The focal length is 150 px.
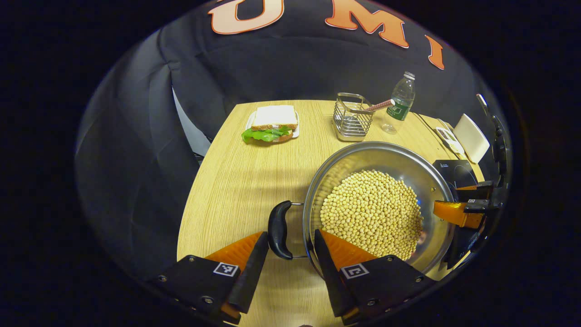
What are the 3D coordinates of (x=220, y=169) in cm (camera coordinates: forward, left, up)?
(27.9, 14.5, -1.0)

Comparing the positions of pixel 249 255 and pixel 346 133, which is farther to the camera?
pixel 346 133

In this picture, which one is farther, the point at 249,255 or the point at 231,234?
the point at 231,234

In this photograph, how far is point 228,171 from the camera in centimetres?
27.6

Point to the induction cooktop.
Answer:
(454, 172)

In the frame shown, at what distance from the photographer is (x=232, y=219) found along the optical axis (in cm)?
21.1

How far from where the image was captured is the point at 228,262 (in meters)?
0.075

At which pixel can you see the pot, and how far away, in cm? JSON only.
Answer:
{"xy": [376, 159], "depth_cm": 22.7}

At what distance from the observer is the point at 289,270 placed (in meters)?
0.157

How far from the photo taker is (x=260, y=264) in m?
0.095

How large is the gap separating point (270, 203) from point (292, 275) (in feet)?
0.455

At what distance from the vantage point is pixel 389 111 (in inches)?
11.99

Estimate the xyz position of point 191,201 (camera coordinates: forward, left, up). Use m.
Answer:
(0.227, 0.192, -0.080)

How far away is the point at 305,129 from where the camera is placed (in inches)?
14.04

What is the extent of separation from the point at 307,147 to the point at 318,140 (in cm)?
4.0

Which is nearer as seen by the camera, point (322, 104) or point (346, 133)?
point (346, 133)

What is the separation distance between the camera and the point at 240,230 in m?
0.199

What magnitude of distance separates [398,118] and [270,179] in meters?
0.373

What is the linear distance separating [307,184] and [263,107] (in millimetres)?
259
